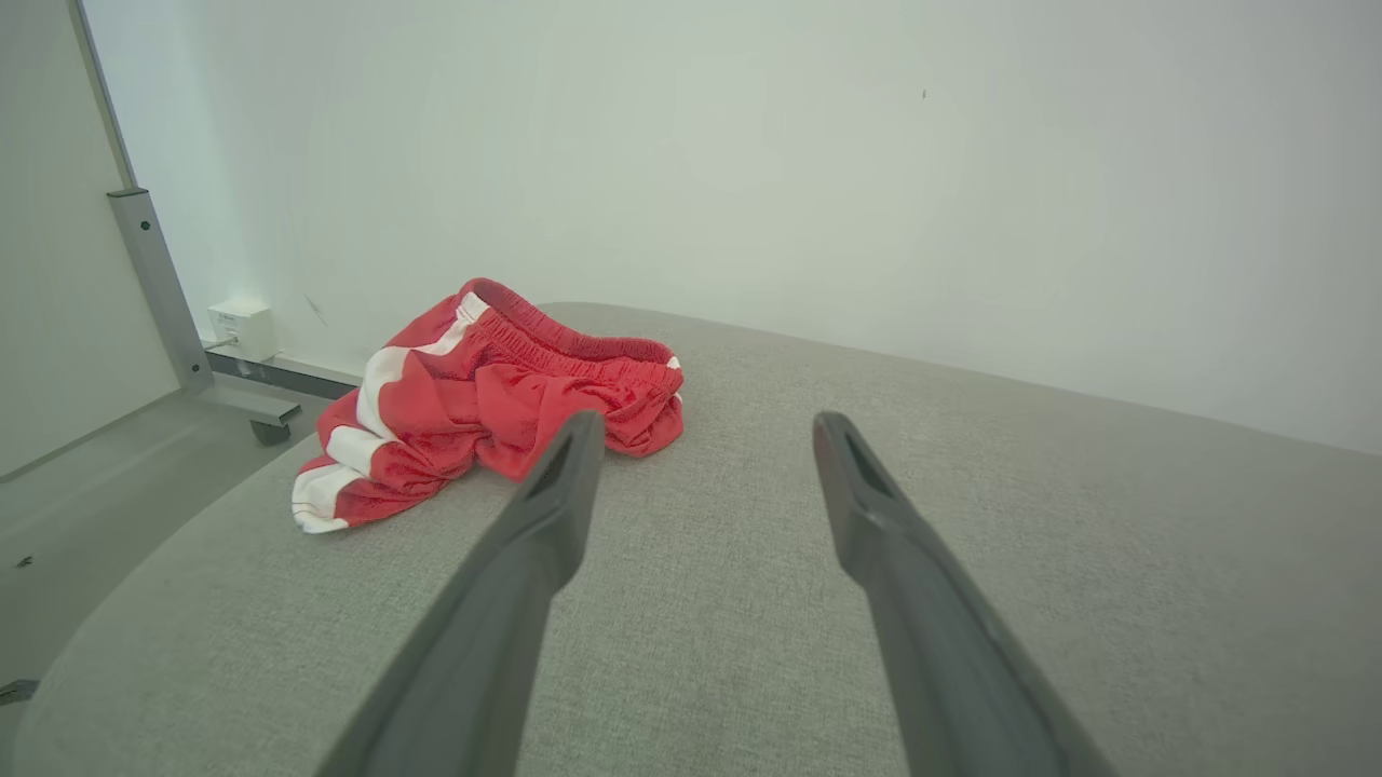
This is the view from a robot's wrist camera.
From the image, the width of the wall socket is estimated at 3.6in.
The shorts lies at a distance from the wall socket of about 33.6in.
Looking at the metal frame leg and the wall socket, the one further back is the wall socket.
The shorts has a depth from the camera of 11.1in.
